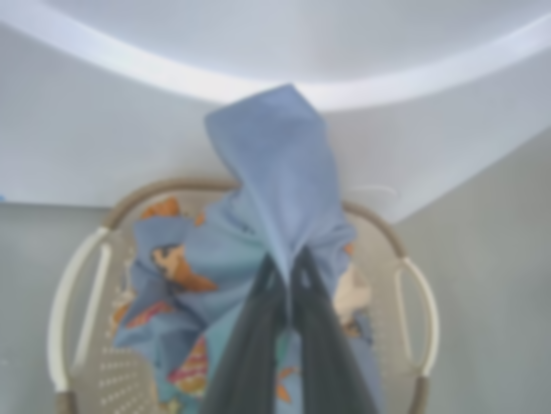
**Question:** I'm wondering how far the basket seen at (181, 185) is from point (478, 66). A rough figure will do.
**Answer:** About 25 centimetres.

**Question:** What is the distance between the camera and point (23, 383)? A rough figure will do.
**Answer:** About 28 centimetres.

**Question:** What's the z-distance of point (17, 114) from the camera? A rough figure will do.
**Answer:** About 20 centimetres.

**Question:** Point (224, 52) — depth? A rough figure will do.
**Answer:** About 18 centimetres.

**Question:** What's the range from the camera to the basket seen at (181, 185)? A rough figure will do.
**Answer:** About 26 centimetres.

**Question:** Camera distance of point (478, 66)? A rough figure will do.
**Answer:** About 18 centimetres.

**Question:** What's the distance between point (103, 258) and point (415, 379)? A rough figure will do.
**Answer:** About 28 centimetres.

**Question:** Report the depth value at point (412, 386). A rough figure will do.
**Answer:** About 24 centimetres.

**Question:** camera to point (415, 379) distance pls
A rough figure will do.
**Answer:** About 24 centimetres.

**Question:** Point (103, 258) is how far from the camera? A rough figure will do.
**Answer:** About 23 centimetres.

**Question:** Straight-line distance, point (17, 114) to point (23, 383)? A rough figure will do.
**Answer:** About 25 centimetres.

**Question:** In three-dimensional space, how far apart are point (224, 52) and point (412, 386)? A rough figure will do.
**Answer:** About 30 centimetres.

